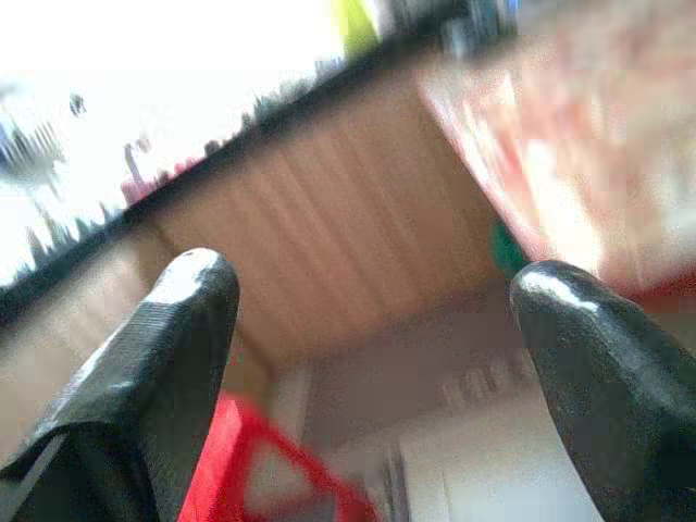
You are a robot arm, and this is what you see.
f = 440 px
The distance between the lens and point (527, 337) is 9.8 centimetres.
Looking through the camera, point (222, 295) is about 9.0 centimetres away.
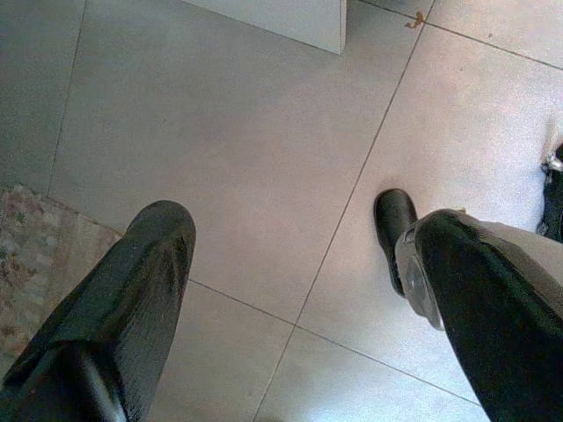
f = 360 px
The distance between the lens and point (156, 252) is 7.4 centimetres.
Looking through the camera, point (399, 312) is about 64.6 centimetres away.
